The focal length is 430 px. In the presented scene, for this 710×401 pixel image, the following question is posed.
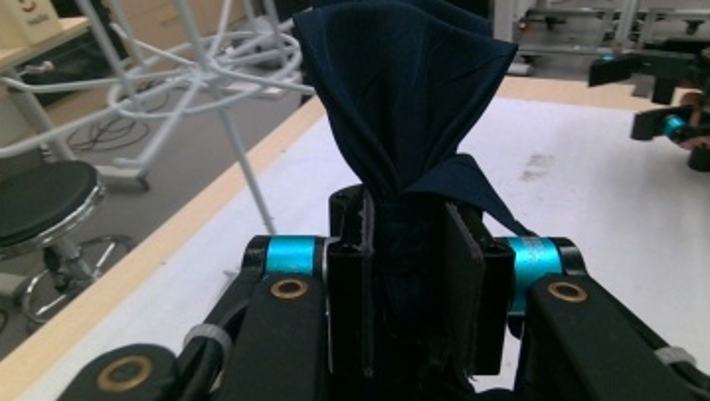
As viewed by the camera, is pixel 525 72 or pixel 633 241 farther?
pixel 525 72

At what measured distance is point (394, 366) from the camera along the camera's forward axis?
0.094 m

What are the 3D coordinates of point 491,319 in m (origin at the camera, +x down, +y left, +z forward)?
(0.022, -0.025, 0.078)

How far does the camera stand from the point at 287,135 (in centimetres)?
59.8

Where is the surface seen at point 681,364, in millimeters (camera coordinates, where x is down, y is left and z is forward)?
(24, -48, 62)

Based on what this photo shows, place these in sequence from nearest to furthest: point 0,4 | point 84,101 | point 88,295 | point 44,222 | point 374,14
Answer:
point 374,14 < point 88,295 < point 44,222 < point 0,4 < point 84,101

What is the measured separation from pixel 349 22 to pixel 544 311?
0.229 feet

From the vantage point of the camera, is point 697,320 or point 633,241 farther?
point 633,241

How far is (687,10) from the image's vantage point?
2.067 meters

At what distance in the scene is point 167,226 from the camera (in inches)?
19.42

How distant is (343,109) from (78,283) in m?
1.333

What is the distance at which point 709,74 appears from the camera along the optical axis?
34.8cm

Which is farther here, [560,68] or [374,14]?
[560,68]

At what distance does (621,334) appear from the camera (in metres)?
0.060

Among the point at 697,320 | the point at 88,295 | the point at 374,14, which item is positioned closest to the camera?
the point at 374,14

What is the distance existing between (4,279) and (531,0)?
2.390 metres

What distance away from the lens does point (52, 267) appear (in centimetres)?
98.9

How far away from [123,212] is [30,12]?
71.0cm

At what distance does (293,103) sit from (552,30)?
4.697ft

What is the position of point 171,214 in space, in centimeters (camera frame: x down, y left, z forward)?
(5.1, 67.2, 157.5)

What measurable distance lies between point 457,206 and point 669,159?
1.436ft

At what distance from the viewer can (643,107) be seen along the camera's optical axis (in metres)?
0.521

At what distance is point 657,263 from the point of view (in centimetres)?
32.8
